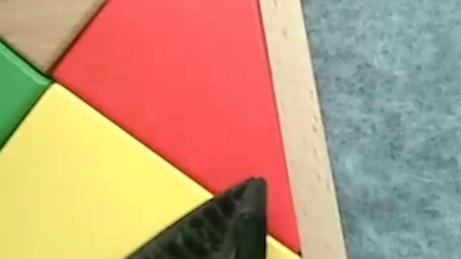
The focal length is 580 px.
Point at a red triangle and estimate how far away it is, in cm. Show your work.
Pixel: (169, 59)
Opposite edges: (65, 85), (266, 50)
Size in pixels = √((266 − 65)² + (85 − 50)²) = 204 px
True size ≈ 4.7 cm
Distance = focal length × true size ÷ size in pixels = 580 × 4.7 ÷ 204 = 13.4 cm
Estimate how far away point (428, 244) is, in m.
0.137
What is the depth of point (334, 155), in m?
0.140
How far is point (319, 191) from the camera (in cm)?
13.0
